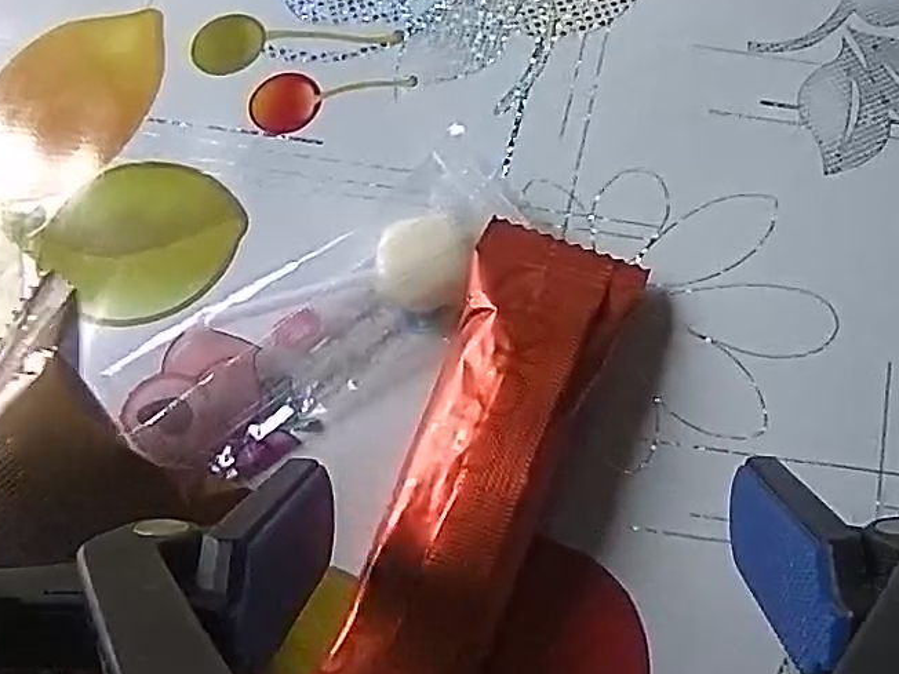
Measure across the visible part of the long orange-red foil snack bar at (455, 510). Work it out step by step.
True size ≈ 2.6 cm
Opposite edges: (396, 484), (532, 544)
Apparent size = sqrt((532 - 396)^2 + (544 - 484)^2) = 149 px
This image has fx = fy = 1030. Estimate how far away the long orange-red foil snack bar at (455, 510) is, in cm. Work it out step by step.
Depth = focal length * true size / apparent size = 1030 * 2.6 / 149 = 18.0 cm
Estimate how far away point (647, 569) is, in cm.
17.8
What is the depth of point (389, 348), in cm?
20.2
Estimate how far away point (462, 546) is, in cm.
17.0
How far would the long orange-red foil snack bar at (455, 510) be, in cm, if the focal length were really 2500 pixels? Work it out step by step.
Depth = focal length * true size / apparent size = 2500 * 2.6 / 149 = 43.6 cm
